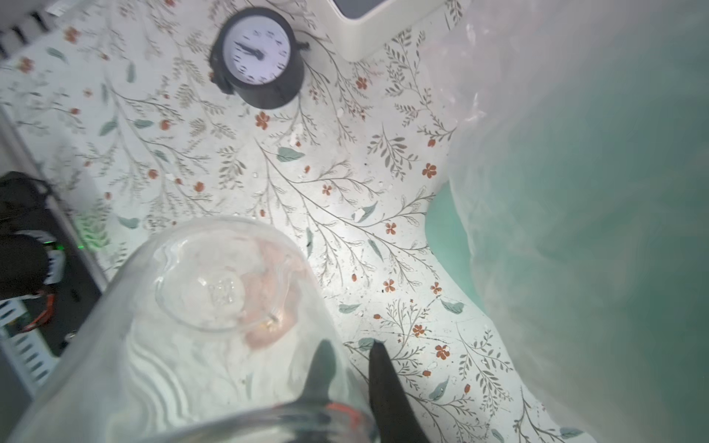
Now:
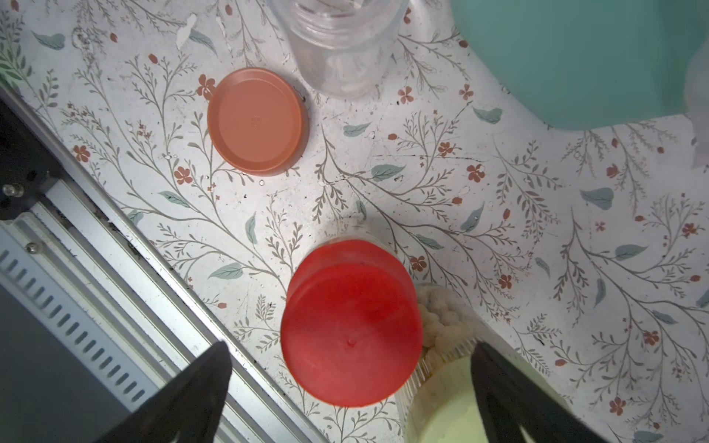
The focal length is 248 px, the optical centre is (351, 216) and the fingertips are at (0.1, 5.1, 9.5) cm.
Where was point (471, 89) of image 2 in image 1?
[440, 286]
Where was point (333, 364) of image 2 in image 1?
out of view
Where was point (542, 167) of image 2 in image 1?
[496, 352]
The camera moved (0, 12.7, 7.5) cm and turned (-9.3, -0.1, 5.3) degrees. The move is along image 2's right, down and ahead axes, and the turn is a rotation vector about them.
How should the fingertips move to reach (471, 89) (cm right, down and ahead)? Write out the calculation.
Same point in image 1: (440, 286)
Lens distortion: small, but non-square pixels can throw off triangulation
Depth by eye: about 22.6 cm
Right of the camera: about 10.9 cm
Down from the camera: about -10.8 cm
From the fingertips = (right, down, depth) - fingertips = (10.9, -10.8, 22.6) - (0.1, 5.1, 9.5) = (10.8, -15.9, 13.1) cm
Between the fingers? no
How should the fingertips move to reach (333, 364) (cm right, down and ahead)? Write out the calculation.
Same point in image 1: out of view, so can't triangulate
Depth by eye: about 10.9 cm
Right of the camera: about -0.8 cm
Down from the camera: about 6.1 cm
From the fingertips = (right, down, depth) - fingertips = (-0.8, 6.1, 10.9) - (0.1, 5.1, 9.5) = (-0.9, 1.0, 1.4) cm
Between the fingers? maybe
